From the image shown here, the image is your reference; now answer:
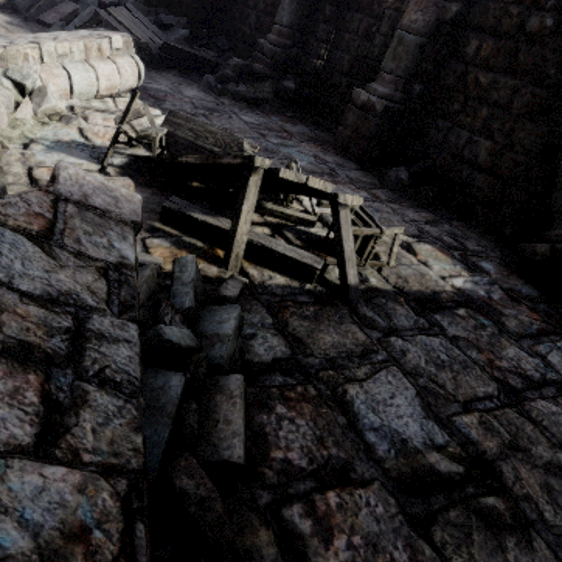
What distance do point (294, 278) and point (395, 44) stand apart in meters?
6.70

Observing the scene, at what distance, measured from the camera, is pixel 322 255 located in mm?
6203

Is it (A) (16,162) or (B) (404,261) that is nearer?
(A) (16,162)

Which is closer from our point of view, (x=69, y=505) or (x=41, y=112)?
(x=69, y=505)

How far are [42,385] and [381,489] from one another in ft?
8.44

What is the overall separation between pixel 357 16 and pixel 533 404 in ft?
33.8

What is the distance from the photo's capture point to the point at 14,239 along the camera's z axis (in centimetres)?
186

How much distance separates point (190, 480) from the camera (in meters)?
2.37

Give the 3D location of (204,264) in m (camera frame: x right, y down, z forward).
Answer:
(-0.82, -0.16, 5.07)

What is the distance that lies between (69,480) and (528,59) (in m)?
9.45

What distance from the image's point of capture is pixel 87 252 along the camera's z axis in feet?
6.87

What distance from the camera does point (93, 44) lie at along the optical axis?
8788mm

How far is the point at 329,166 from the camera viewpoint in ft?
32.3

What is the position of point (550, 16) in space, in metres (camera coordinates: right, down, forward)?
(3.90, -3.93, 8.48)

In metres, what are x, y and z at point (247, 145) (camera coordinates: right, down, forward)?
(-0.52, -1.85, 6.97)

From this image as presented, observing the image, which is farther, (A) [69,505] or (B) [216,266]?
(B) [216,266]

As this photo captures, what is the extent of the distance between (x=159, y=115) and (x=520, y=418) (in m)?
7.74

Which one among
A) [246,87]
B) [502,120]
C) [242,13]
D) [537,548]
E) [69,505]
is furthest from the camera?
[242,13]

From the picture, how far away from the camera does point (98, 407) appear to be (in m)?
1.58

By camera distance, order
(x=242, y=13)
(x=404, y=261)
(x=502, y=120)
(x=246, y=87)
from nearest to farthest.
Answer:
(x=404, y=261) < (x=502, y=120) < (x=246, y=87) < (x=242, y=13)

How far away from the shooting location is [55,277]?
6.12ft

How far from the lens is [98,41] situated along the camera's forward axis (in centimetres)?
887

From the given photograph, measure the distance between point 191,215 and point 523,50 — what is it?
6429 millimetres
